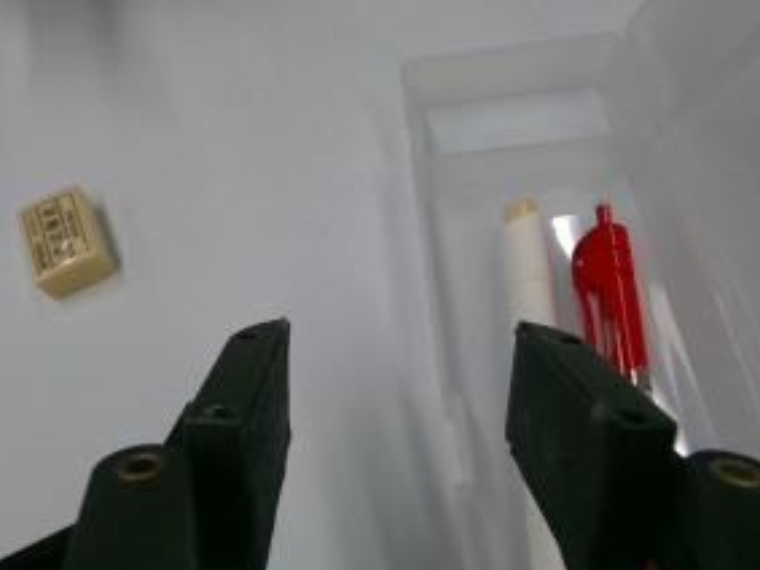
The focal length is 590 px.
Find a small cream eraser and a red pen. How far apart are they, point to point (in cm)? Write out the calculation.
Small cream eraser: pixel (68, 256), depth ~ 18.5 cm
Red pen: pixel (602, 272), depth ~ 16.1 cm
Gap across the image ~ 15.9 cm
Depth gap = 18.5 - 16.1 = 2.4 cm
Distance = sqrt(gap across the image**2 + depth gap**2) = sqrt(15.9**2 + 2.4**2) = 16.1 cm
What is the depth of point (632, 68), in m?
0.187
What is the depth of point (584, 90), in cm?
20.4
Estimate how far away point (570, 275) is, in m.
0.173
